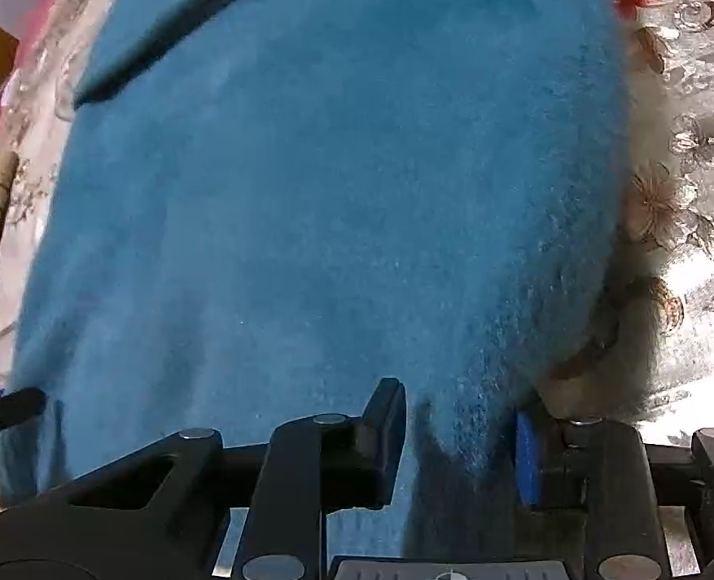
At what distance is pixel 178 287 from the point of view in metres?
0.287

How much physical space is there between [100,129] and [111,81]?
0.041 meters

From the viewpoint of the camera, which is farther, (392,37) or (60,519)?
(392,37)

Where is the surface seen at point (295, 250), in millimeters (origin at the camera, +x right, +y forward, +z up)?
(-24, 241, 15)

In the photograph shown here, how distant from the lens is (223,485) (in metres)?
0.085

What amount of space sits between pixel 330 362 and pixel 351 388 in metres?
0.014

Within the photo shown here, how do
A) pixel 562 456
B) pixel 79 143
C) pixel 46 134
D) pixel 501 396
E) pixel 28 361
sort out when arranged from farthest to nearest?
pixel 46 134, pixel 79 143, pixel 28 361, pixel 501 396, pixel 562 456

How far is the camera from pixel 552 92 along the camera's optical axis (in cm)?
16.6

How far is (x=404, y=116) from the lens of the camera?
8.94 inches

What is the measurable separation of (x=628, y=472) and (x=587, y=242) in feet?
0.237

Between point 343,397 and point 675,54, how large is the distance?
0.165 m

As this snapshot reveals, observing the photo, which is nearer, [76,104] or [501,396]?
[501,396]

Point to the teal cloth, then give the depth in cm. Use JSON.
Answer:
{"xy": [330, 173], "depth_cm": 24.3}

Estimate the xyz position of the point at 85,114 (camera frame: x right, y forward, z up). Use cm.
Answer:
(-22.7, 44.8, 13.7)

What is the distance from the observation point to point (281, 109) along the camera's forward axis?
11.06 inches

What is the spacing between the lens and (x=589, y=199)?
0.141 metres

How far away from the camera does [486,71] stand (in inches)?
8.09

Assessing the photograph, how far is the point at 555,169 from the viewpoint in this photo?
0.490 feet
